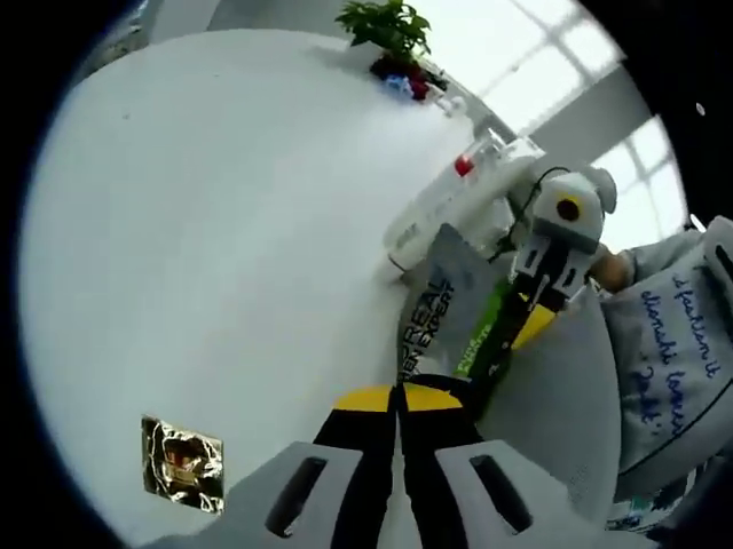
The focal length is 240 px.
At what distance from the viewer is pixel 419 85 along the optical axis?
27.05 inches

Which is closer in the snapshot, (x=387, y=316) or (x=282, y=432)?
(x=282, y=432)

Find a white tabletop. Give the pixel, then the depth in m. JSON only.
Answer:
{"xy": [206, 230], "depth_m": 0.159}

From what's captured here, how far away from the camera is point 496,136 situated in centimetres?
17.4

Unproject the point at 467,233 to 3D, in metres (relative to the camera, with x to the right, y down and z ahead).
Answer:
(0.065, -0.041, 0.195)

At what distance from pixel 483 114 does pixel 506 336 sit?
2.27m

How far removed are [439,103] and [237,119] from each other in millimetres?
1089

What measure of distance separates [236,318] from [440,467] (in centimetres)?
16.3

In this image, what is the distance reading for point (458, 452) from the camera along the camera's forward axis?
5.4 cm

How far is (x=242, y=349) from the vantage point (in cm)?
14.4

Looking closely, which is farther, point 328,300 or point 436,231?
point 328,300

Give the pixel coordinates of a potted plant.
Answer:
(391, 29)

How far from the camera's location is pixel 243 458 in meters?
0.11

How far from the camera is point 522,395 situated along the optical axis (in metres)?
0.25

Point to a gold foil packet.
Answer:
[182, 460]

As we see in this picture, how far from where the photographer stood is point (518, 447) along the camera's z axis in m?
0.20

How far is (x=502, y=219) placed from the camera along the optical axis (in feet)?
0.62

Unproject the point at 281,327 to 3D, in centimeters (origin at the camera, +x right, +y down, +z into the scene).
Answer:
(-8.3, 3.4, 16.8)

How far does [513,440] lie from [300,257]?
29.8 centimetres

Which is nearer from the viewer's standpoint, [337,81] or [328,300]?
[328,300]
